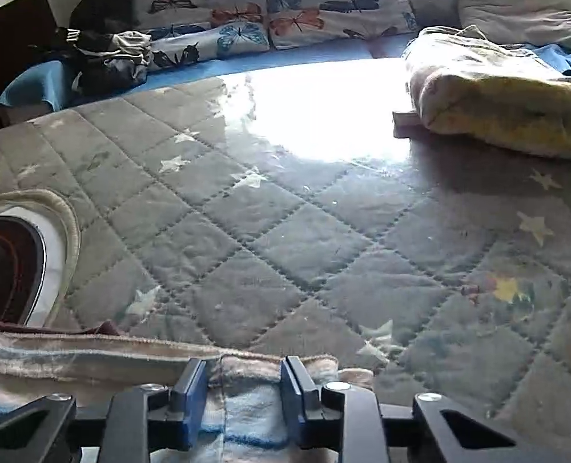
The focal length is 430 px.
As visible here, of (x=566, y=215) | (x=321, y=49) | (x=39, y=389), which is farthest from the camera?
(x=321, y=49)

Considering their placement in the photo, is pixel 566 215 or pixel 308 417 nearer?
pixel 308 417

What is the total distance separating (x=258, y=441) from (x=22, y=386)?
11.6 cm

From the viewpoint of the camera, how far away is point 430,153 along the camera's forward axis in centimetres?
29.9

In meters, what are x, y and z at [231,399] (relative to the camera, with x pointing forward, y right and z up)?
(0.132, -0.017, -0.056)

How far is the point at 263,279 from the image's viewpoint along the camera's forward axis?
0.23 metres

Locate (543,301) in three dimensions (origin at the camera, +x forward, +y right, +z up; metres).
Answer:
(0.191, 0.136, -0.033)

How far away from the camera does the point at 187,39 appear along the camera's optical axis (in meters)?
1.54

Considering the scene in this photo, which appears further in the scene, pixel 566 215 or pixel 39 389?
pixel 566 215

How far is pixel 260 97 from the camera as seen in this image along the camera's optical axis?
1.340 feet

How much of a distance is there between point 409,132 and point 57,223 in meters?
0.29

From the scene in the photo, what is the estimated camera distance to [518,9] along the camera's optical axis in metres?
1.42

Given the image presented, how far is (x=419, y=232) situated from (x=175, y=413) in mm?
185

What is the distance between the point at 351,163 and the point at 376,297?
4.78 inches

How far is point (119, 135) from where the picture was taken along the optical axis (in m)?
0.40

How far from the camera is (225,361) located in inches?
5.46

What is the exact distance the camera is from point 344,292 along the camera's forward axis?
0.703ft

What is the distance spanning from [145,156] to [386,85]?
9.40 inches

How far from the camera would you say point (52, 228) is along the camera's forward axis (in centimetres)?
30.0

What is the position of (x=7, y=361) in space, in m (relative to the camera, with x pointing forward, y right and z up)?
(0.164, -0.132, -0.061)

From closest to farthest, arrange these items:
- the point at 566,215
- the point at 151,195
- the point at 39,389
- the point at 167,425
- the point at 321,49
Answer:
1. the point at 167,425
2. the point at 39,389
3. the point at 566,215
4. the point at 151,195
5. the point at 321,49

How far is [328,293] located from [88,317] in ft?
0.45

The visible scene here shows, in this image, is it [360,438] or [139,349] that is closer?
[360,438]
